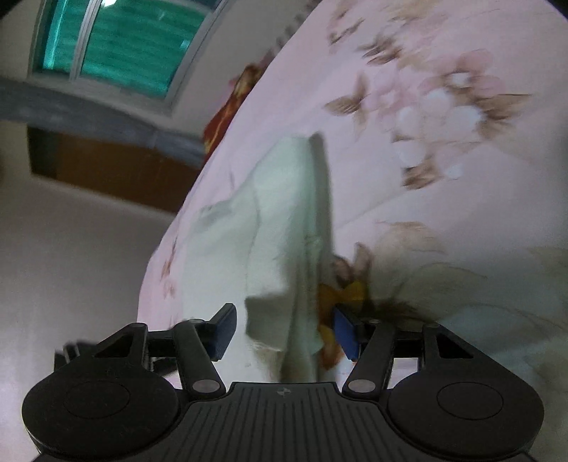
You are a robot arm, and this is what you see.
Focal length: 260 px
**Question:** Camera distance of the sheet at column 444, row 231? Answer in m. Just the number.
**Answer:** 0.096

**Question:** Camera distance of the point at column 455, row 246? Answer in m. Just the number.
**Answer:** 0.091

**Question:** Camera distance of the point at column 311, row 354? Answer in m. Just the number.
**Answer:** 0.125

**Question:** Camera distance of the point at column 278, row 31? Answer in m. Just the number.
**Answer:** 1.222

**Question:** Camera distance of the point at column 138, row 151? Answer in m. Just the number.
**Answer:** 1.857

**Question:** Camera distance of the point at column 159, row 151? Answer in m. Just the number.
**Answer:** 1.780

